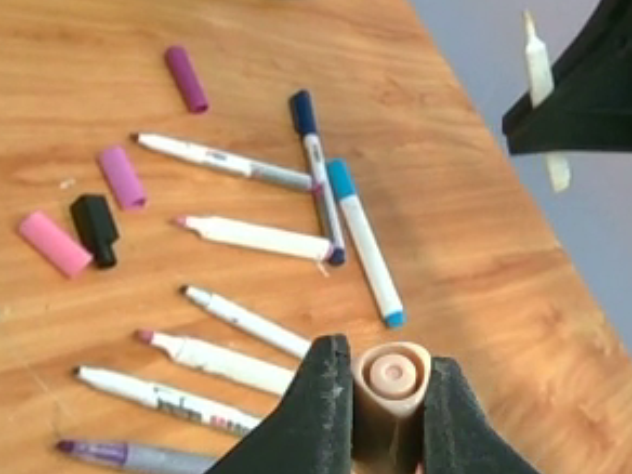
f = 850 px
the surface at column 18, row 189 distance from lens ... 14.7 inches
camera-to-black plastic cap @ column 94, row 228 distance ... 14.9 inches
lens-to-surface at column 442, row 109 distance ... 30.4 inches
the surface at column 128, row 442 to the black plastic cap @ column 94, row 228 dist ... 3.9 inches
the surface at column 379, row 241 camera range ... 22.2 inches
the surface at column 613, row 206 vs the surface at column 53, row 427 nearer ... The surface at column 53, row 427
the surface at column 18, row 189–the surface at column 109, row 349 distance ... 3.1 inches
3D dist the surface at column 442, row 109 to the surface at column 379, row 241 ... 9.9 inches
